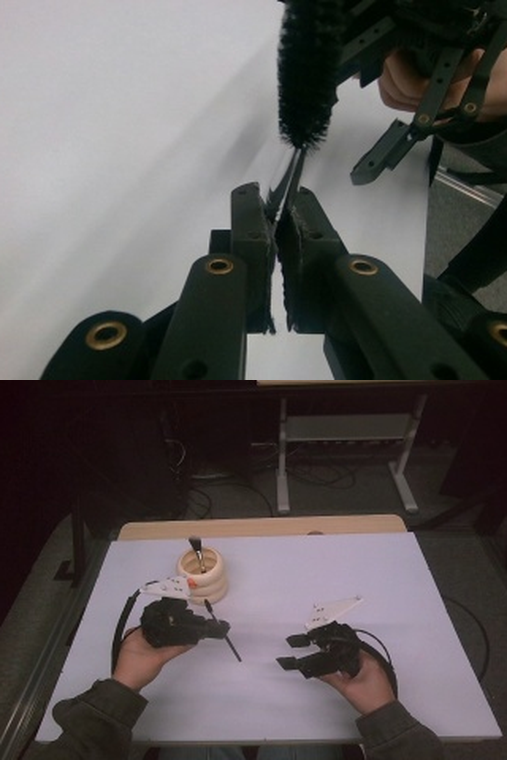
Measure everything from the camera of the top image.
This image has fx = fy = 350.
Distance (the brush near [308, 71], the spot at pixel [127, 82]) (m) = 0.289
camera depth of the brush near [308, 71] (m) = 0.070
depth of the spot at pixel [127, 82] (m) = 0.317
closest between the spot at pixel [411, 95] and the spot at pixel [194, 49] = spot at pixel [411, 95]
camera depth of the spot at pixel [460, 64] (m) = 0.201
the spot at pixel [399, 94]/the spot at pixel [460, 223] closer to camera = spot at pixel [399, 94]
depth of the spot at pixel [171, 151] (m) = 0.284
